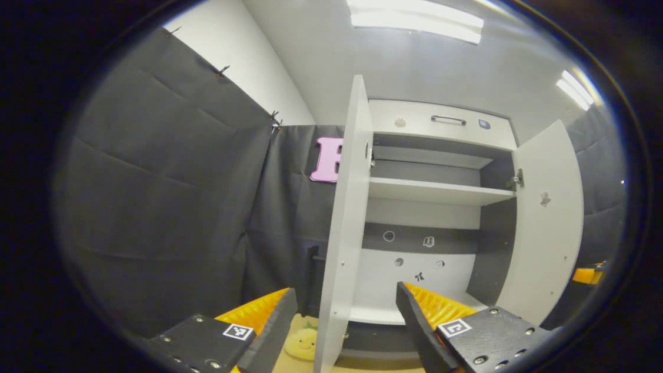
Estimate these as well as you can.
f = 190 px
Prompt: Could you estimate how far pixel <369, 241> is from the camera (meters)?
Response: 0.710m

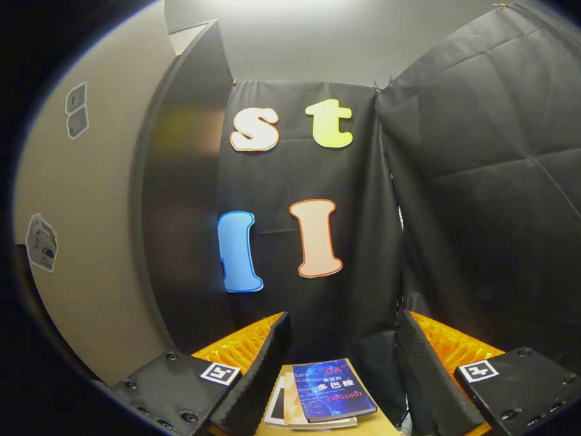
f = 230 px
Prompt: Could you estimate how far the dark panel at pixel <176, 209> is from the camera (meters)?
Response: 0.342m

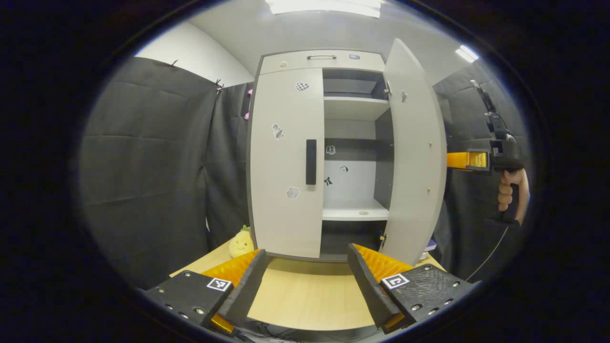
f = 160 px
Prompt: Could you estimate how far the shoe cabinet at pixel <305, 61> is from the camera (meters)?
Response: 0.448m

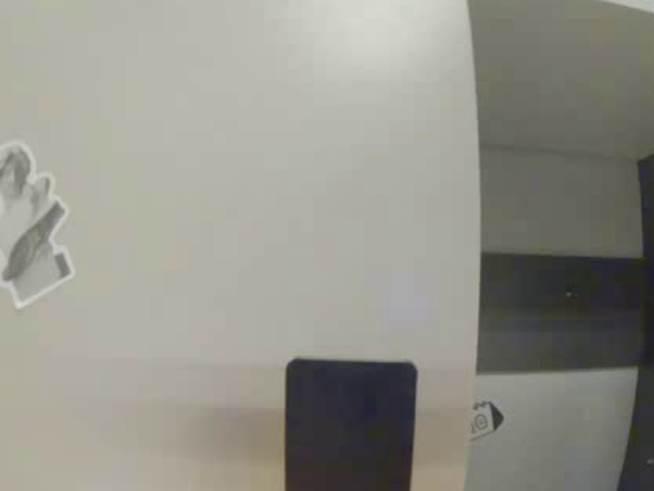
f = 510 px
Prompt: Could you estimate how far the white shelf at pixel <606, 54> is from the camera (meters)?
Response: 0.245m

